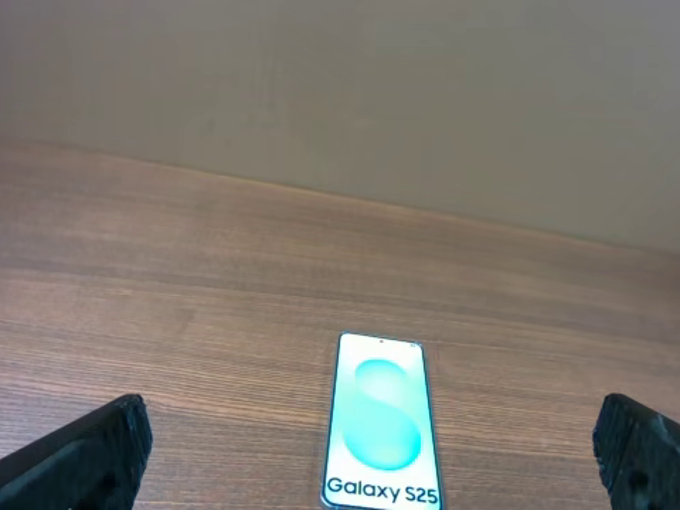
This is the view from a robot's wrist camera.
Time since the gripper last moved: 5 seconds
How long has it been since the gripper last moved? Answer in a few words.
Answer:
5 seconds
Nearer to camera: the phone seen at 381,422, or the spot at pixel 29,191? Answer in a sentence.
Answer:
Checking the phone seen at 381,422 against the spot at pixel 29,191, the one with less depth is the phone seen at 381,422.
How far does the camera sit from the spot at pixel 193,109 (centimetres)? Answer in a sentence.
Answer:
The spot at pixel 193,109 lies at roughly 57.8 cm from the camera.
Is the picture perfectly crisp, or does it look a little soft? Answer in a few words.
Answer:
A little soft
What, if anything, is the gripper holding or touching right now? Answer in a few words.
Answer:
Nothing, it's empty
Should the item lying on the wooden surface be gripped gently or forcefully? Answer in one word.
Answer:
Gently
